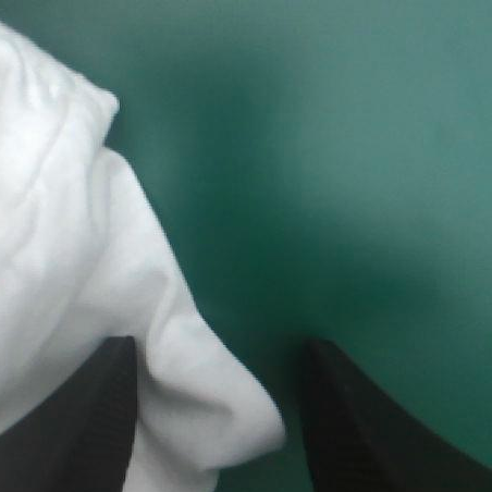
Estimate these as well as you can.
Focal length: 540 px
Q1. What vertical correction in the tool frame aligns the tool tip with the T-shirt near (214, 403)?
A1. 0.2 inches down.

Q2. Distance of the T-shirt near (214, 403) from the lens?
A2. 4.8 inches.

